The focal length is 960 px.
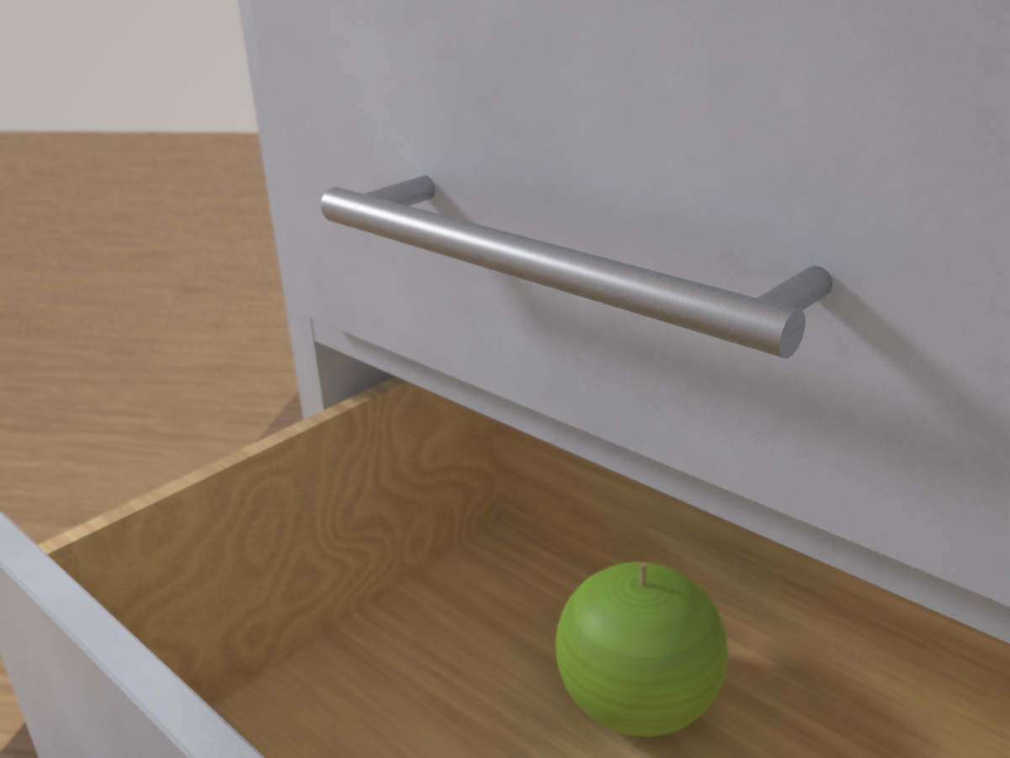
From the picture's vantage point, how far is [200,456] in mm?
2267

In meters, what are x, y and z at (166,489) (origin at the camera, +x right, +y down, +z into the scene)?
(-0.131, 0.043, 0.372)

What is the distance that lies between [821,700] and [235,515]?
0.256 metres

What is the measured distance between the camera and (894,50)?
19.8 cm

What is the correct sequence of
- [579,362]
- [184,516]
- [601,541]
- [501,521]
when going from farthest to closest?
[501,521]
[601,541]
[184,516]
[579,362]

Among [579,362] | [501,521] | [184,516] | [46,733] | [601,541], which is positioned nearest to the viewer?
[579,362]

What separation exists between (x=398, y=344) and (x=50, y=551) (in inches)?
5.62

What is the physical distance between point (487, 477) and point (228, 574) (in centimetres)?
15.5

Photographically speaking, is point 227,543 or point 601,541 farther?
point 601,541

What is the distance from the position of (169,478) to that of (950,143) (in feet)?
7.157

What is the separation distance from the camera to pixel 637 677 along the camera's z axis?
36.0cm

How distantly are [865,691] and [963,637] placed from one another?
0.057 meters

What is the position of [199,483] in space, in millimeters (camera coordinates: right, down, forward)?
(-119, 41, 377)

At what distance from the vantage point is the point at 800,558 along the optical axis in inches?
15.57

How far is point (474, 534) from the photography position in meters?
0.517

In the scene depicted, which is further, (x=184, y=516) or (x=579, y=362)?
(x=184, y=516)

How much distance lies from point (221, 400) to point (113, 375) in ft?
1.276

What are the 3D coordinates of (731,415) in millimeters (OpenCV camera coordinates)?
(62, 10, 262)

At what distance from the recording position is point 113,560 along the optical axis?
1.177 feet

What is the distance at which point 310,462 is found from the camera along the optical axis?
1.367ft

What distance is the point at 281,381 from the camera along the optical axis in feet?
8.533

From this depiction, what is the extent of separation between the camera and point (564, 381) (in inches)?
11.94
